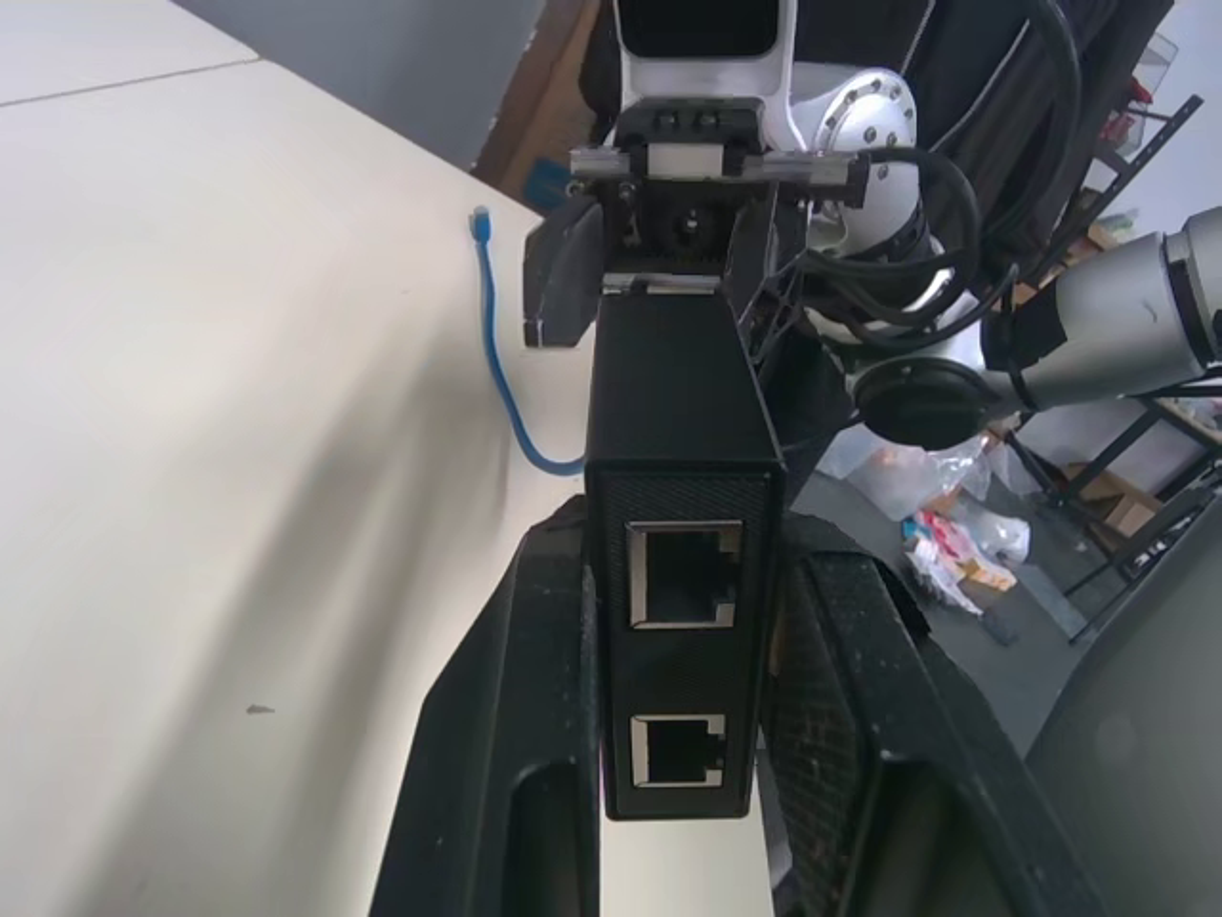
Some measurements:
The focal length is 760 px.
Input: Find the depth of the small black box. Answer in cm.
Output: Around 7.3 cm
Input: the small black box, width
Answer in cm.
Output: Around 1.9 cm
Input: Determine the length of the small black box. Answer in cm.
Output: Around 7.1 cm
